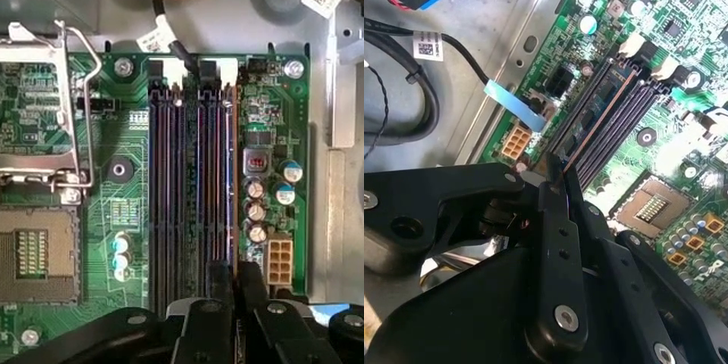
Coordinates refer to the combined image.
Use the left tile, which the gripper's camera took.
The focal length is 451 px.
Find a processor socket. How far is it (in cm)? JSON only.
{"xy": [35, 252], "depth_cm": 19.2}
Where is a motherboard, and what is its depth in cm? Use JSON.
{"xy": [21, 188], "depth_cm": 18.9}
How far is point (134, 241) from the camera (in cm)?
19.3
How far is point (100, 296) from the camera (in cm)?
19.3
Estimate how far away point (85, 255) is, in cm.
19.2
